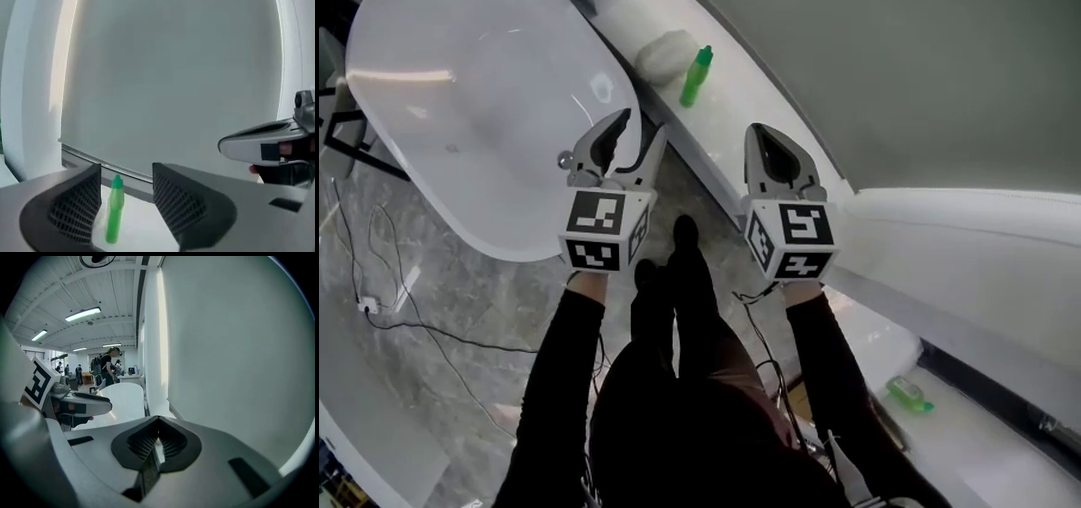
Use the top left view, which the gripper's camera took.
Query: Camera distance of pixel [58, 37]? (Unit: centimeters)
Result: 37.2
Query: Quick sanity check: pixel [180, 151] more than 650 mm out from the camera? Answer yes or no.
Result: no
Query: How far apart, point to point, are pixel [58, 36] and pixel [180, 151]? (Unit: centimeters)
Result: 60.6
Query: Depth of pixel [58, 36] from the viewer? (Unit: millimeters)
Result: 373
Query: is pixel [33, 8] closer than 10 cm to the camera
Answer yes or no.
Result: no
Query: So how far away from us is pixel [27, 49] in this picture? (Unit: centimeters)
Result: 27.7
